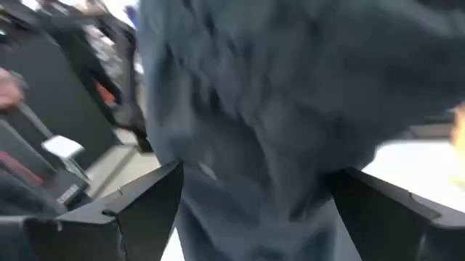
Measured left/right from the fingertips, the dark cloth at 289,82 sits 0.3 in right.
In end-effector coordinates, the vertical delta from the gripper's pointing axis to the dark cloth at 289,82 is 1.7 in up.
